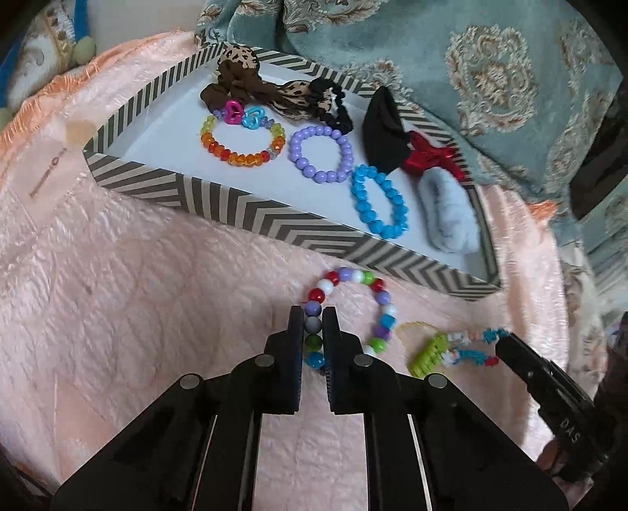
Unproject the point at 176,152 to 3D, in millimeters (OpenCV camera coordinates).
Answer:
(-99, -78, 148)

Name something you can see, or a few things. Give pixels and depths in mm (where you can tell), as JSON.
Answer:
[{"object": "pink bedspread", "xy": [137, 295], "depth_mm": 103}, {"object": "multicolored bead bracelet", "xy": [349, 310]}, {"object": "chevron tray", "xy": [274, 224], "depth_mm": 130}]

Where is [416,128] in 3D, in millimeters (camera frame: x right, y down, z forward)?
(140, -172, 269)

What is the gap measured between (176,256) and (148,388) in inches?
2.89

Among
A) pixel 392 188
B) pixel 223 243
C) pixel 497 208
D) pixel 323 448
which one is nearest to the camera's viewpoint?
pixel 323 448

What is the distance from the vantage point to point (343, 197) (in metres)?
0.182

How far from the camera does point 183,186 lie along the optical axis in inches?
4.31

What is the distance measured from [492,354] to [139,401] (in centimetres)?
27.1

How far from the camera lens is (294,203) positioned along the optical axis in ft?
0.538

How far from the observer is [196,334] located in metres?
0.108

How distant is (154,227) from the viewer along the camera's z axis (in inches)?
4.84

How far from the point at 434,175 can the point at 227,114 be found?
0.192 m

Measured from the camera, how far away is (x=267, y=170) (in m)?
0.169

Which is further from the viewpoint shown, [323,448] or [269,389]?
[323,448]

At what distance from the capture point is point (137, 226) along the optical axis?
11.9cm

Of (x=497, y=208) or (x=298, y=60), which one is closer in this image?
(x=298, y=60)

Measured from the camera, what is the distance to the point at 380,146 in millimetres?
195

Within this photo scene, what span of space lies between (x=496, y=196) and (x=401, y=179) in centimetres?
20.4
